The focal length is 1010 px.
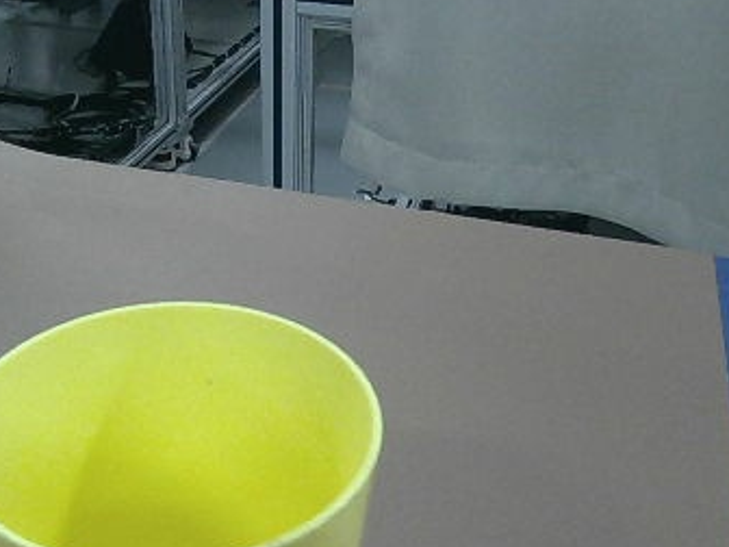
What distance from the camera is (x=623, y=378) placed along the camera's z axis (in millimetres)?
361

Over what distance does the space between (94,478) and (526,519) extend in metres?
0.134

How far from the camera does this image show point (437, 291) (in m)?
0.408

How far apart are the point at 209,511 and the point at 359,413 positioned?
0.196 feet

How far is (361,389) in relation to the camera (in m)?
0.195

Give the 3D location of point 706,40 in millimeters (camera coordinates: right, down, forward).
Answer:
(309, -212, 931)

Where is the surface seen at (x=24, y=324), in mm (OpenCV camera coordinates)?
(-128, 19, 374)

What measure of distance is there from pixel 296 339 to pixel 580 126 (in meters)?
0.859

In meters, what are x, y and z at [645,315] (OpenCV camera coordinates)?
(0.108, 0.016, 0.397)

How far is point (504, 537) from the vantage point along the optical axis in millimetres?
291

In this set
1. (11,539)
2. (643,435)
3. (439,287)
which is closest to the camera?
(11,539)

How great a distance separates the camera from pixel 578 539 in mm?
292

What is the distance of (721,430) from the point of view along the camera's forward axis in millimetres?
338

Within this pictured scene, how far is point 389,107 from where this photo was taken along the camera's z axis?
103.8 cm

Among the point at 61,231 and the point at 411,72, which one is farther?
the point at 411,72

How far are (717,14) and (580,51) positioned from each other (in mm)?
127

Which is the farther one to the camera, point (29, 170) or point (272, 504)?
point (29, 170)

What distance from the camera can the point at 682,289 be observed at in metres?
0.414

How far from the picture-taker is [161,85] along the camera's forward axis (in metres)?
2.403

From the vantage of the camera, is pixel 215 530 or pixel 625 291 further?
pixel 625 291

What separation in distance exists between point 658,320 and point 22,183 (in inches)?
11.51

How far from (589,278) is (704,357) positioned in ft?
0.205

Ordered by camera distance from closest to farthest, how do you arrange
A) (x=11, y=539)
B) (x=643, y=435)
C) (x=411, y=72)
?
(x=11, y=539)
(x=643, y=435)
(x=411, y=72)
